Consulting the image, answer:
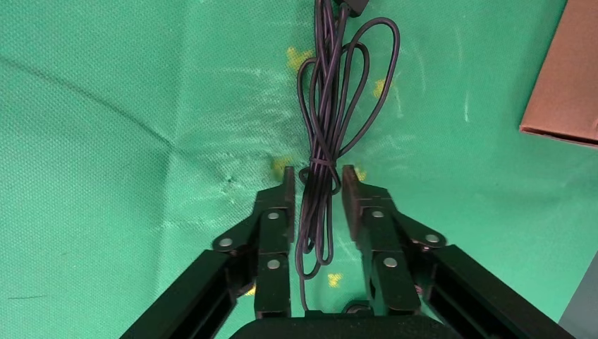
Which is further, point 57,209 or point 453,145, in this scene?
point 453,145

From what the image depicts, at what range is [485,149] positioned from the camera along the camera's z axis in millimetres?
229

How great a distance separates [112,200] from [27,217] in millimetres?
38

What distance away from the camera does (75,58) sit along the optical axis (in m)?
0.134

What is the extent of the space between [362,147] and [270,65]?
0.077m

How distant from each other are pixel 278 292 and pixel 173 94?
117mm

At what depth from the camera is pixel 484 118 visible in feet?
0.720

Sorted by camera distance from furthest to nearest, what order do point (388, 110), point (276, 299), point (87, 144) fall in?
point (388, 110), point (87, 144), point (276, 299)

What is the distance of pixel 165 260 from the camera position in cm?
17.8

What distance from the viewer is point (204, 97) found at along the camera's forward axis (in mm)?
156

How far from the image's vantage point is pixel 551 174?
0.264m

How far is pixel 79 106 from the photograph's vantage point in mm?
140

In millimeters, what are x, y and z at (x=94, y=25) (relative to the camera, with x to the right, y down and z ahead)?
(-90, -64, 132)

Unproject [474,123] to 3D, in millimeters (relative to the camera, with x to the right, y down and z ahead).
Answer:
(123, -35, 218)

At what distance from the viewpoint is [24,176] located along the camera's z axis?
14.2cm

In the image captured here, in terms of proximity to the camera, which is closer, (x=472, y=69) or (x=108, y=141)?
(x=108, y=141)

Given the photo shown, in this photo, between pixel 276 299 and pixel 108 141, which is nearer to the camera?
pixel 276 299

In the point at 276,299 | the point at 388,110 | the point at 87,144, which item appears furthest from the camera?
the point at 388,110

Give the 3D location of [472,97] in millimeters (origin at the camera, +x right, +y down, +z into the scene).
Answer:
(118, -52, 210)

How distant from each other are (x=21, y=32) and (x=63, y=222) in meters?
0.087

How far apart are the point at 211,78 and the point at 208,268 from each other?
4.10 inches

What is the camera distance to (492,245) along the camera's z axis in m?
0.270

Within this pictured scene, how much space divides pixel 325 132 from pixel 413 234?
0.254 ft
